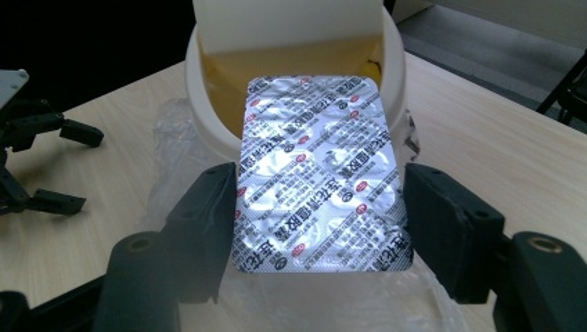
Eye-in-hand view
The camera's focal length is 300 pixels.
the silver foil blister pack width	2 inches.
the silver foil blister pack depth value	3 inches.
